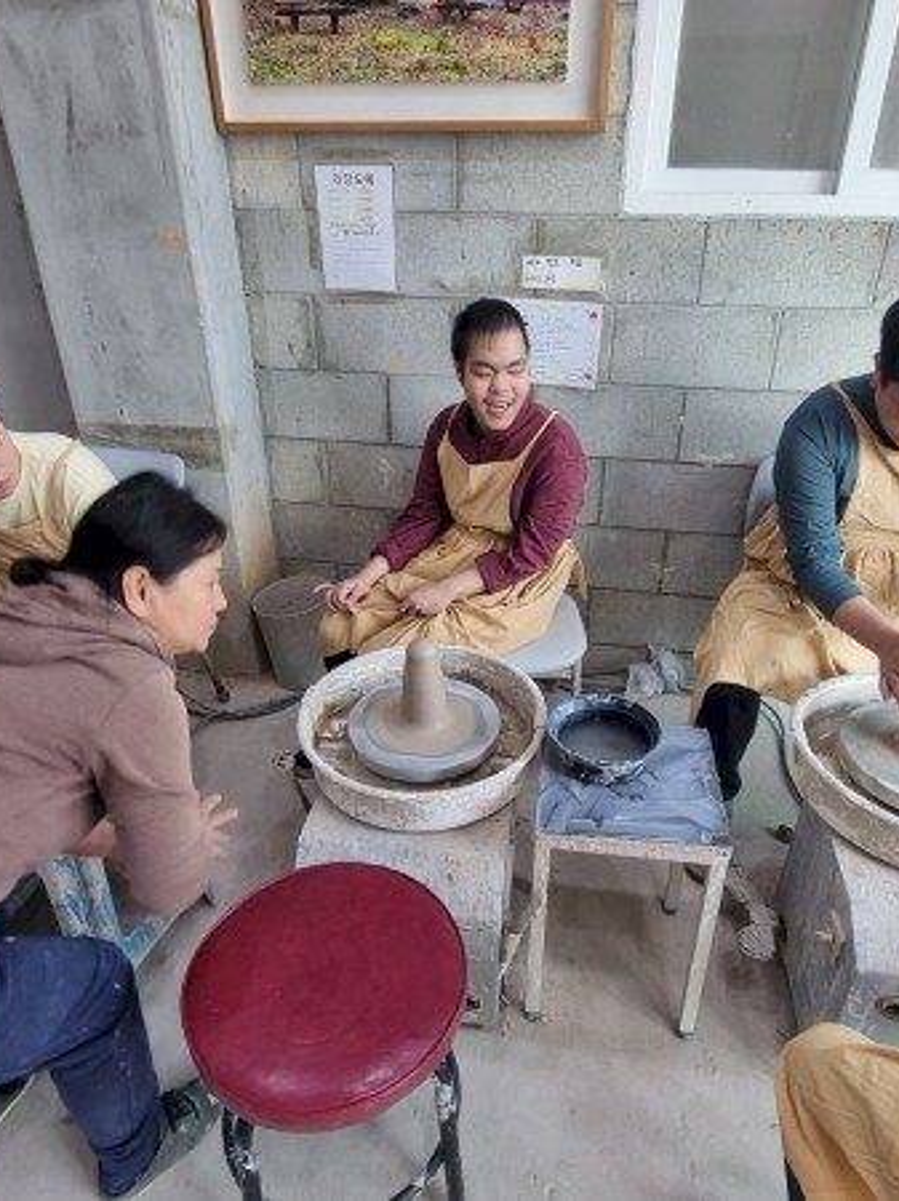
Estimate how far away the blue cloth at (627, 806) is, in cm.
144.6
